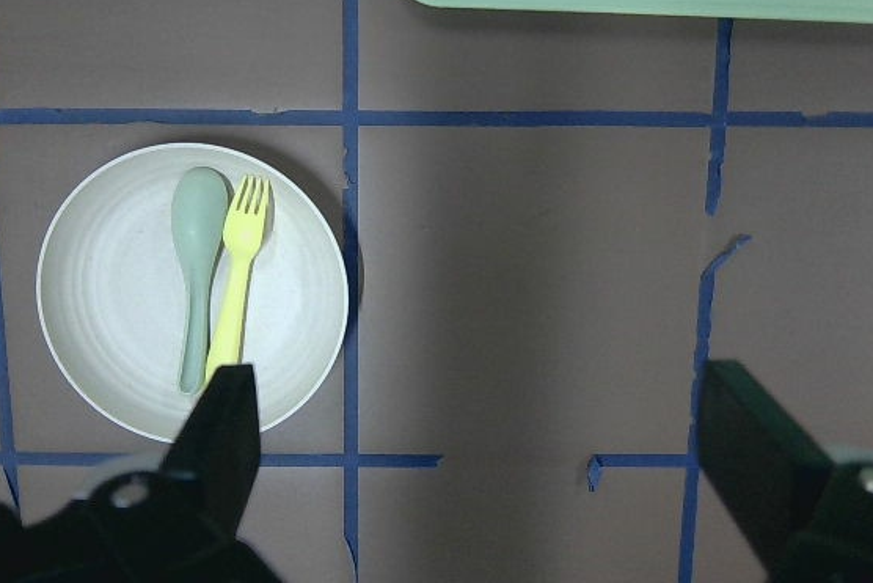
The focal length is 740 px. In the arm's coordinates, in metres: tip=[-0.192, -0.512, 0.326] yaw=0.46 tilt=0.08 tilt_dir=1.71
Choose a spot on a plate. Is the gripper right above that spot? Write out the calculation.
Plate: pixel (112, 286)
Going straight down, the gripper lands at: (438, 199)
Offset right in the image ≈ -0.218 m
Offset up in the image ≈ -0.055 m
Image right, in the arm's axes = (cos(yaw), sin(yaw)) = (cos(0.46), sin(0.46)) = (0.896, 0.444)
Image up, in the arm's axes = (-sin(yaw), cos(yaw)) = (-0.444, 0.896)
Move = offset right * image right + offset up * image up = -0.218 * (0.896, 0.444) + (-0.055) * (-0.444, 0.896) = (-0.171, -0.146) m
Target = tip + move = (-0.192, -0.512) + (-0.171, -0.146) = (-0.363, -0.658) m
Length of the move = sqrt((-0.171)^2 + (-0.146)^2) = 0.225 m
Lined up (within 0.02 m)? 0.225 >= 0.02, so no
